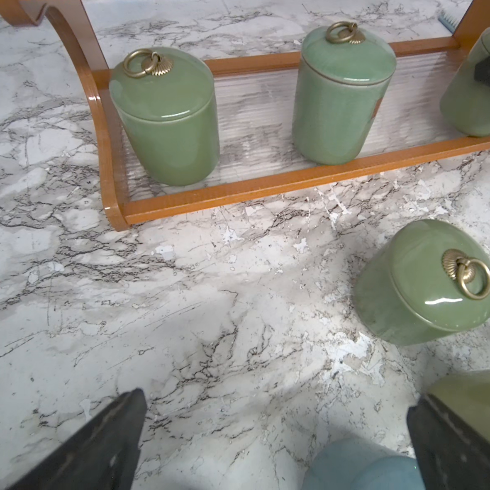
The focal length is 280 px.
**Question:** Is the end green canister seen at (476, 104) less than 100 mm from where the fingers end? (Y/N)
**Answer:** N

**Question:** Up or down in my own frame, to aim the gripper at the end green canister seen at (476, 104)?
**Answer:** up

